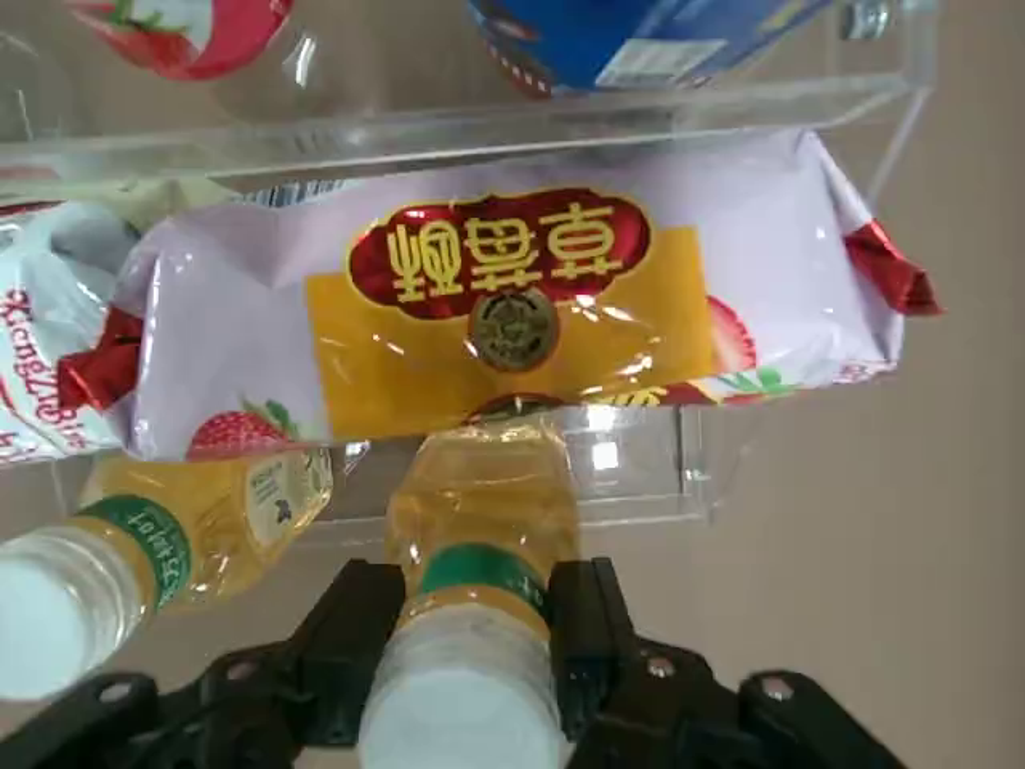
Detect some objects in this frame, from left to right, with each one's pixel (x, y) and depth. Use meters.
white snack package: [60, 265], 0.134 m
red strawberry container: [279, 88], 0.284 m
blue box: [548, 47], 0.097 m

